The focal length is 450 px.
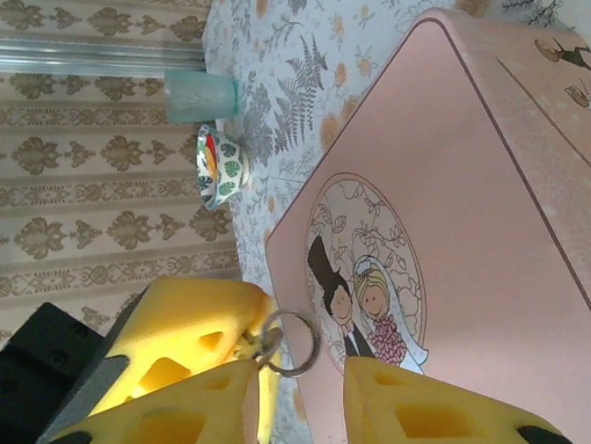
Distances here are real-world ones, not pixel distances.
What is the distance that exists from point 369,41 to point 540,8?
154mm

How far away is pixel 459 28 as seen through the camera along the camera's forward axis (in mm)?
166

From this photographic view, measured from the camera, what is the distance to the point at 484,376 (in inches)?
6.56

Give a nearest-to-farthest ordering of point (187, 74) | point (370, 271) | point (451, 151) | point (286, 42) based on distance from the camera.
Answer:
point (451, 151) < point (370, 271) < point (286, 42) < point (187, 74)

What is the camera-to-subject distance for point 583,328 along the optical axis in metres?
0.130

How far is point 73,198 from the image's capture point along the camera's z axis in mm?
746

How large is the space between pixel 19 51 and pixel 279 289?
70.0 centimetres

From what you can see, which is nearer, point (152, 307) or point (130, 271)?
point (152, 307)

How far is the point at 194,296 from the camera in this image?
0.127 meters

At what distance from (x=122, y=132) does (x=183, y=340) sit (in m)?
0.770

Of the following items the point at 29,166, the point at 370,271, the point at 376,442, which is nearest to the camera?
the point at 376,442

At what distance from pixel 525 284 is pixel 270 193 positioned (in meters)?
0.451

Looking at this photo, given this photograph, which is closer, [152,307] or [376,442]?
[376,442]

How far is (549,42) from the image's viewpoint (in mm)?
190

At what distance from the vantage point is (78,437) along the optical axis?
0.209 ft

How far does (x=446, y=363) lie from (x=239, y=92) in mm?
553

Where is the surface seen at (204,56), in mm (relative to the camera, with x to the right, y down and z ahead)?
(-179, -326, 878)

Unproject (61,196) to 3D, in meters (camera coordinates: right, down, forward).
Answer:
(-0.384, -0.042, 0.740)

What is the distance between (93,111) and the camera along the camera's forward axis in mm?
799

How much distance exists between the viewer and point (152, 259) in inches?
30.14

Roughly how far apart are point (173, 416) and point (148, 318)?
0.174ft

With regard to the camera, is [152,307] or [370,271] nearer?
[152,307]

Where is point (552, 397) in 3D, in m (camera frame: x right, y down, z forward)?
(0.080, 0.055, 0.141)
